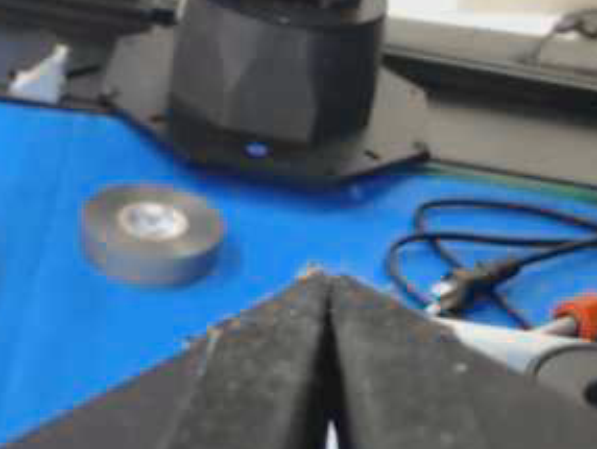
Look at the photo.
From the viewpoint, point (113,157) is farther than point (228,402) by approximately 65 cm.
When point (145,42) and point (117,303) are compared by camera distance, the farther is point (145,42).
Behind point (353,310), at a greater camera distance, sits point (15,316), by 48 cm.
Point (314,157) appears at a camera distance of 76 cm.
